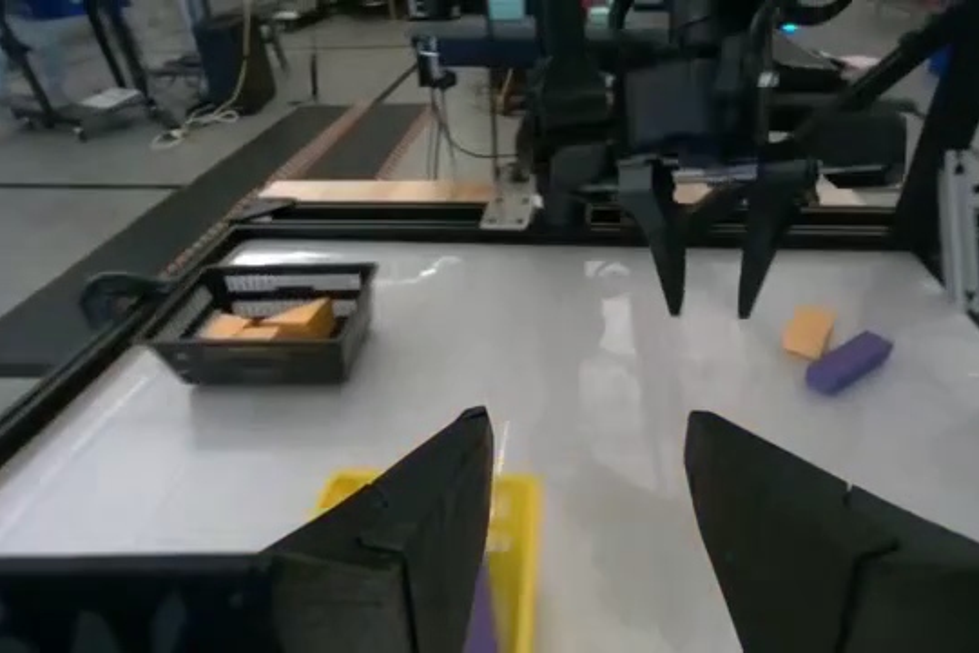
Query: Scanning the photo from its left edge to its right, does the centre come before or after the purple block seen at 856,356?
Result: before
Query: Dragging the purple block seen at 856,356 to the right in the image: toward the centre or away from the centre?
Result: away from the centre
